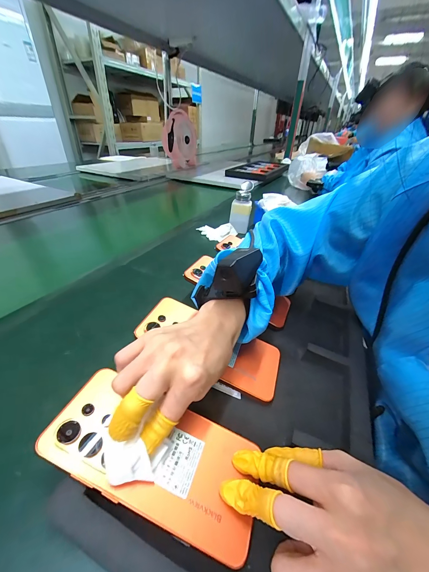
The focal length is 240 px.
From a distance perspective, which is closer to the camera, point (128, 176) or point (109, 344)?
point (109, 344)

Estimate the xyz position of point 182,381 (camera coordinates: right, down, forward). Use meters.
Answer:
(-0.024, 0.072, 0.178)

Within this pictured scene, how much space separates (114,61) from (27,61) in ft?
1.886

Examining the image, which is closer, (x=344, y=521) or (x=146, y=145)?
(x=344, y=521)

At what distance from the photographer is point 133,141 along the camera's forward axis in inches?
89.67

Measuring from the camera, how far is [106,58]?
1.627 metres

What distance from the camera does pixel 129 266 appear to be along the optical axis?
47.1 cm

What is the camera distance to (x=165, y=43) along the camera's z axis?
1126 mm

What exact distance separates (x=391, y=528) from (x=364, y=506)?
0.058 feet

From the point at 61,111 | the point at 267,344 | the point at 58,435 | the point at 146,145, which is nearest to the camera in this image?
the point at 58,435

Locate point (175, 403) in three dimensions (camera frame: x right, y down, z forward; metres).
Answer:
(-0.030, 0.088, 0.179)

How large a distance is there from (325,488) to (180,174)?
1.272m

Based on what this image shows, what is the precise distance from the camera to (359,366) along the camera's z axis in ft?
0.923

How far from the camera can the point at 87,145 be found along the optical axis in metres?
2.081

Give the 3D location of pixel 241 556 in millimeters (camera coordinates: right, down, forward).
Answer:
(19, 183, 160)

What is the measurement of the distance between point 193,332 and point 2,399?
0.711 ft

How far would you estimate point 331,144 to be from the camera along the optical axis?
66.47 inches

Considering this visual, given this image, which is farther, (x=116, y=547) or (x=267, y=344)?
(x=267, y=344)

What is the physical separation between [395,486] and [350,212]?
9.65 inches

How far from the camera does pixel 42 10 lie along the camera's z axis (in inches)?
50.00

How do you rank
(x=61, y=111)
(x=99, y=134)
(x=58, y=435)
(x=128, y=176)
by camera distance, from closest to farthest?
(x=58, y=435), (x=128, y=176), (x=61, y=111), (x=99, y=134)

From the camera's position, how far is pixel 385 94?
0.791 metres

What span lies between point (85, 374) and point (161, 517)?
17.6 centimetres
